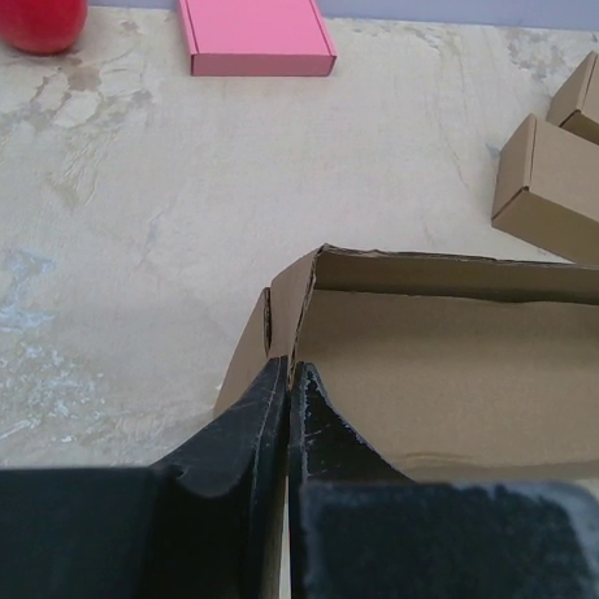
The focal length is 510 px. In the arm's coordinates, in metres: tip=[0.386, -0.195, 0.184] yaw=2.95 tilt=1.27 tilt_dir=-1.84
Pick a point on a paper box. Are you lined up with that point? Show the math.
Paper box: at (241, 33)
Going straight down, the gripper lands at: (292, 374)
Offset right in the picture ≈ -0.016 m
Offset up in the picture ≈ 0.341 m
Picture right, in the arm's axes = (cos(yaw), sin(yaw)) = (cos(2.95), sin(2.95)) = (-0.982, 0.190)
Picture up, in the arm's axes = (-sin(yaw), cos(yaw)) = (-0.190, -0.982)
Move = offset right × picture right + offset up × picture up = -0.016 × (-0.982, 0.190) + 0.341 × (-0.190, -0.982) = (-0.049, -0.338) m
New position = tip + move = (0.386, -0.195) + (-0.049, -0.338) = (0.337, -0.533) m
Length of the move = √((-0.049)² + (-0.338)²) = 0.342 m
Lined up (within 0.02 m)? 0.342 ≥ 0.02, so no
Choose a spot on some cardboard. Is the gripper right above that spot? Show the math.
Cardboard: at (569, 196)
Going straight down, the gripper lands at: (292, 374)
Offset right in the picture ≈ 0.263 m
Offset up in the picture ≈ 0.204 m
Picture right, in the arm's axes = (cos(yaw), sin(yaw)) = (cos(2.95), sin(2.95)) = (-0.982, 0.190)
Picture up, in the arm's axes = (-sin(yaw), cos(yaw)) = (-0.190, -0.982)
Move = offset right × picture right + offset up × picture up = 0.263 × (-0.982, 0.190) + 0.204 × (-0.190, -0.982) = (-0.297, -0.150) m
New position = tip + move = (0.386, -0.195) + (-0.297, -0.150) = (0.089, -0.345) m
Length of the move = √((-0.297)² + (-0.150)²) = 0.333 m
Lined up (within 0.02 m)? 0.333 ≥ 0.02, so no
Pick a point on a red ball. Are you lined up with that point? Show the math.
Red ball: at (35, 13)
Going straight down, the gripper lands at: (292, 374)
Offset right in the picture ≈ -0.162 m
Offset up in the picture ≈ 0.289 m
Picture right, in the arm's axes = (cos(yaw), sin(yaw)) = (cos(2.95), sin(2.95)) = (-0.982, 0.190)
Picture up, in the arm's axes = (-sin(yaw), cos(yaw)) = (-0.190, -0.982)
Move = offset right × picture right + offset up × picture up = -0.162 × (-0.982, 0.190) + 0.289 × (-0.190, -0.982) = (0.104, -0.315) m
New position = tip + move = (0.386, -0.195) + (0.104, -0.315) = (0.490, -0.510) m
Length of the move = √(0.104² + (-0.315)²) = 0.332 m
Lined up (within 0.02 m)? 0.332 ≥ 0.02, so no
